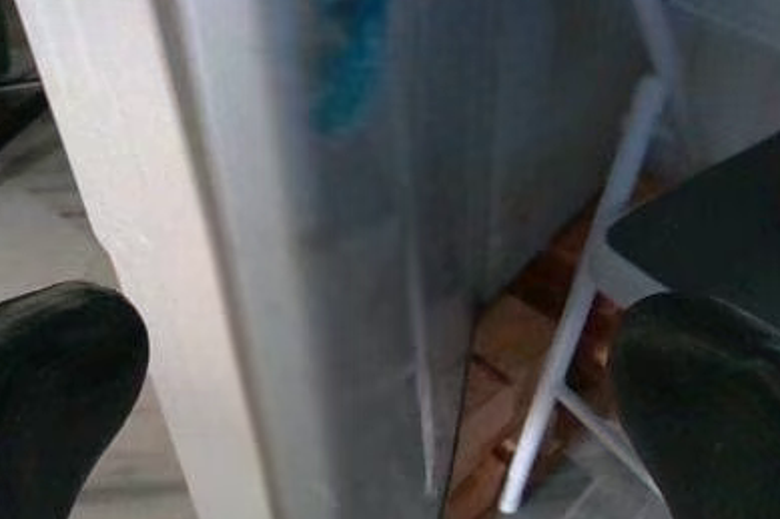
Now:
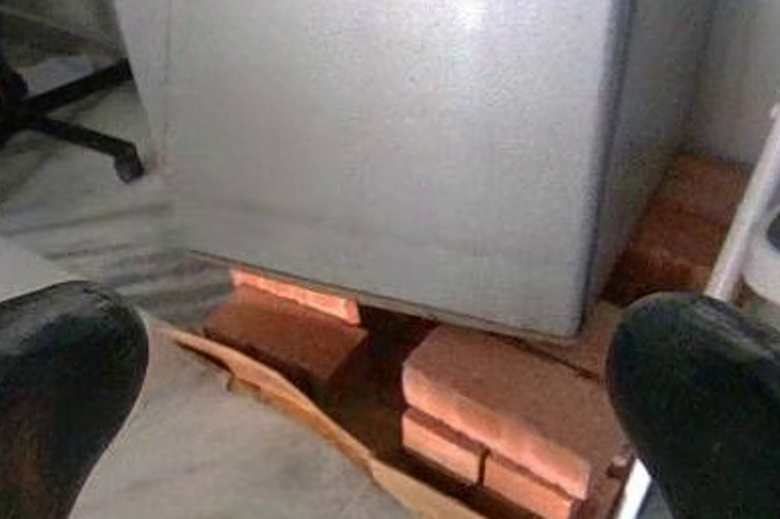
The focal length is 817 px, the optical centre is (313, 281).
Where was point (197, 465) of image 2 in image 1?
[144, 407]
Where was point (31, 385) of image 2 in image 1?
on the gripper
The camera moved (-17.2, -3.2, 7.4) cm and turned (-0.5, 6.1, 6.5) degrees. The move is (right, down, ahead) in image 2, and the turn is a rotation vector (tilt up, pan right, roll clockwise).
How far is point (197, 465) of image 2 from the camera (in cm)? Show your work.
Match in image 1: (144, 407)
Lens distortion: small
With the camera's turn undone = (144, 407) rotated by (0.5, -6.1, -6.5) degrees = (67, 427)
Parallax in x = 67 - 197 = -130 px
Pixels from centre = 67 - 313 = -246 px
Depth = (focal length * move right - pixels from centre * move ahead) / parallax = (817 * (-17.2) - (-246) * 7.4) / (-130) = (-14052.4 - (-1820.4)) / (-130) = -12232 / (-130) = 94.1 cm
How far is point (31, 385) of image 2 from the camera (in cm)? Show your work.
Match in image 1: it moves with the camera, so can't triangulate
Depth by eye: about 7.5 cm
